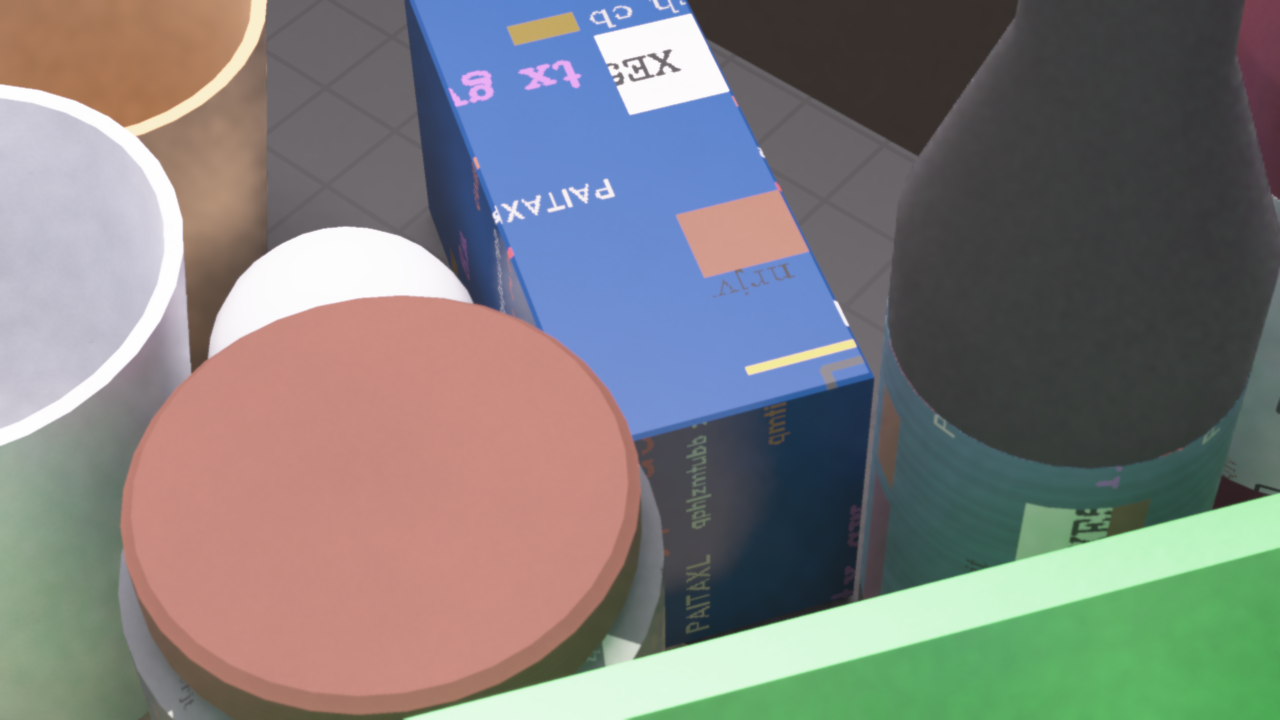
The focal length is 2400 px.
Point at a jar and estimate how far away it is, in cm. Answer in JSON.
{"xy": [385, 520], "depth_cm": 37.6}
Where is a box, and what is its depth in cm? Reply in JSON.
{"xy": [656, 280], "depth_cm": 45.8}
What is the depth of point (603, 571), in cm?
37.0
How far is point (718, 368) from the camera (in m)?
0.444
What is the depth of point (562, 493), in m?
0.379
